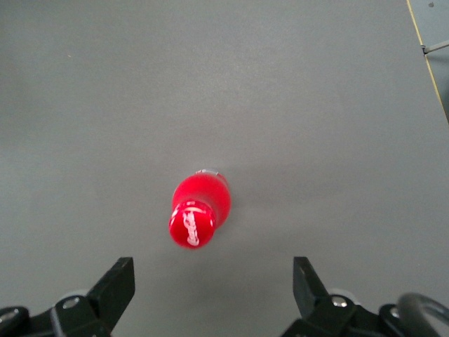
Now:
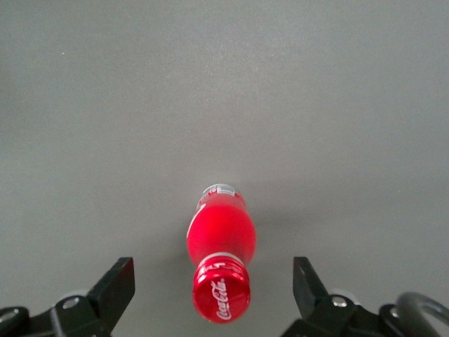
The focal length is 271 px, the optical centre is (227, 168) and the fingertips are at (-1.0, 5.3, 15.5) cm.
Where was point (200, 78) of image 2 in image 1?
[188, 75]
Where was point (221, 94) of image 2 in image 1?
[206, 89]
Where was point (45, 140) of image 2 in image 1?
[52, 131]
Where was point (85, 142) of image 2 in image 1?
[87, 132]
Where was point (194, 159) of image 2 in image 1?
[184, 146]
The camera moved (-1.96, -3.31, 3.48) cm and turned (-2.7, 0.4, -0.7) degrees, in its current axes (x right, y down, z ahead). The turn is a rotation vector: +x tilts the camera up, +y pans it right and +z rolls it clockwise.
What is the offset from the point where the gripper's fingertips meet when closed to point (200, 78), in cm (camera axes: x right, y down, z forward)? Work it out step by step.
Same point in image 1: (188, 75)
Lens distortion: small
With the camera's turn undone = (188, 75) rotated by (2.7, -0.4, 0.7) degrees = (187, 60)
Disparity in y = 60 - 78 = -18 px
Pixels from centre = 60 - 168 = -108 px
Depth = (focal length × move down - pixels from centre × move ahead) / disparity = (271 × (-3.31) - (-108) × 3.48) / (-18) = (-897.01 - (-375.84)) / (-18) = -521.17 / (-18) = 29.0 cm
Right of the camera = (x - centre x) × depth / focal length = (200 - 227) × 29.0 / 271 = -2.9 cm
Down from the camera = (y - centre y) × depth / focal length = (78 - 168) × 29.0 / 271 = -9.6 cm
Offset = (right, down, depth) - fingertips = (-2.9, -9.6, 29.0) - (-1.0, 5.3, 15.5) = (-1.9, -14.9, 13.5) cm
Between the fingers? no
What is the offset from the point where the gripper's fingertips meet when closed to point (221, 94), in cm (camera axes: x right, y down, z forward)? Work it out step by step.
Same point in image 1: (206, 89)
Lens distortion: small
With the camera's turn undone = (206, 89) rotated by (2.7, -0.4, 0.7) degrees = (205, 75)
Disparity in y = 75 - 94 = -19 px
Pixels from centre = 75 - 168 = -93 px
Depth = (focal length × move down - pixels from centre × move ahead) / disparity = (271 × (-3.31) - (-93) × 3.48) / (-19) = (-897.01 - (-323.64)) / (-19) = -573.37 / (-19) = 30.2 cm
Right of the camera = (x - centre x) × depth / focal length = (221 - 227) × 30.2 / 271 = -0.7 cm
Down from the camera = (y - centre y) × depth / focal length = (94 - 168) × 30.2 / 271 = -8.2 cm
Offset = (right, down, depth) - fingertips = (-0.7, -8.2, 30.2) - (-1.0, 5.3, 15.5) = (0.3, -13.5, 14.7) cm
Between the fingers? no
